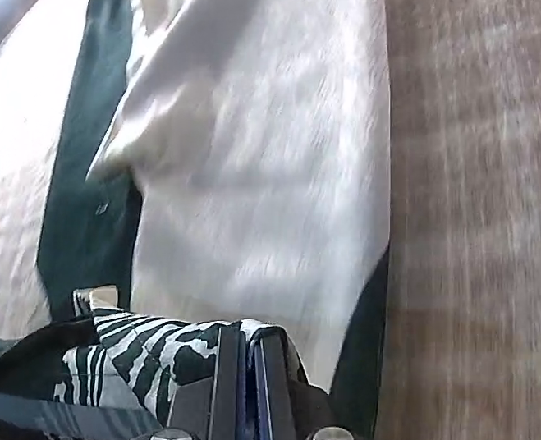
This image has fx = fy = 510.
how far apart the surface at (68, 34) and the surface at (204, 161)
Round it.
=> 29 centimetres
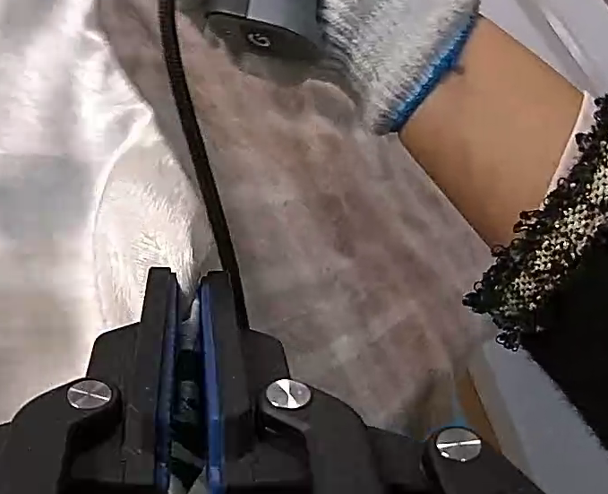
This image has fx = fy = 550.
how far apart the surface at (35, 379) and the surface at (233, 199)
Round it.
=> 13 centimetres
